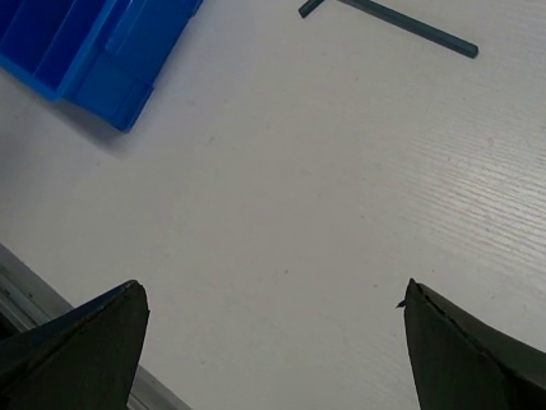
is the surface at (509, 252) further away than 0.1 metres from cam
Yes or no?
Yes
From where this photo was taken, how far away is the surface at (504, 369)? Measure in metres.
0.080 metres
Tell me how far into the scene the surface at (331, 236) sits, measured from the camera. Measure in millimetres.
371 millimetres
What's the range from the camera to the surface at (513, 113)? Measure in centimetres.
32.8 centimetres
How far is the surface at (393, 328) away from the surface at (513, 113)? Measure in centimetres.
16.5 centimetres
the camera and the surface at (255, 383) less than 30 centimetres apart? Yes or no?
No
